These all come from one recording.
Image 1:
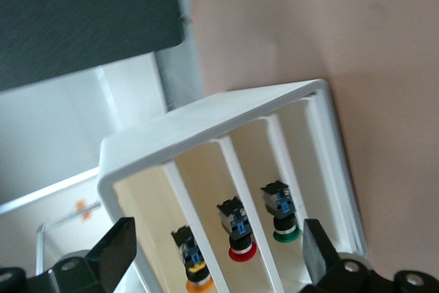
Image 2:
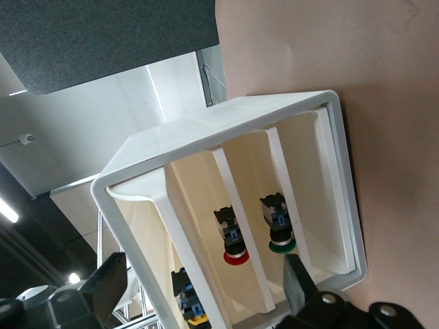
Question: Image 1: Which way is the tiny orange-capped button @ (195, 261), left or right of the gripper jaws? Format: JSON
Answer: {"estimate": "left"}

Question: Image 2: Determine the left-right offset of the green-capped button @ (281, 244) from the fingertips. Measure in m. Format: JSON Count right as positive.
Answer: {"right_m": 0.093}

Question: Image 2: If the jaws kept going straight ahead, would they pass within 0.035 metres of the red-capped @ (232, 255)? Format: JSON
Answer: {"estimate": false}

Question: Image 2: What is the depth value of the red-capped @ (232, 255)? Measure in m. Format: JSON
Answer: {"estimate_m": 0.366}

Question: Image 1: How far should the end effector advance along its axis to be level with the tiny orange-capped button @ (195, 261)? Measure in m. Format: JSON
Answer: {"estimate_m": 0.152}

